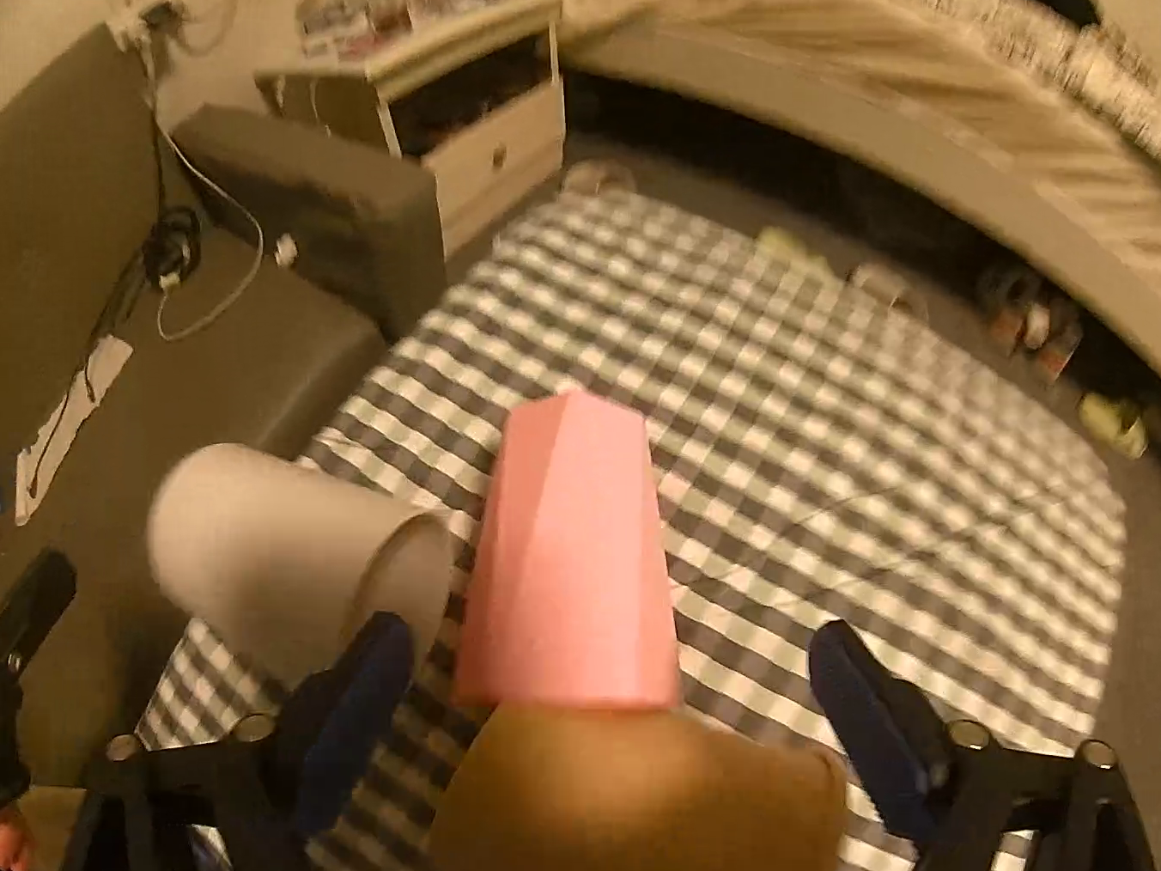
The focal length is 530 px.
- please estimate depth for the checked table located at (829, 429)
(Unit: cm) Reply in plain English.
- The distance between the lens and the checked table located at (829, 429) is 21.5 centimetres.
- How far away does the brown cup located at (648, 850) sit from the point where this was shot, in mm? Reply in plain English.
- Seen from the camera, the brown cup located at (648, 850) lies at a depth of 93 millimetres.
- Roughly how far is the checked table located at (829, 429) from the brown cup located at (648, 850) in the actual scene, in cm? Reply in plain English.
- The direct distance between the checked table located at (829, 429) and the brown cup located at (648, 850) works out to 18.0 centimetres.
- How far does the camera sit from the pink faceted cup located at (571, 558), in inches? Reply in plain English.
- In camera coordinates, the pink faceted cup located at (571, 558) has a depth of 5.4 inches.
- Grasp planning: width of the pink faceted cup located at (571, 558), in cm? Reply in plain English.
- The physical width of the pink faceted cup located at (571, 558) comes out to 5.4 centimetres.
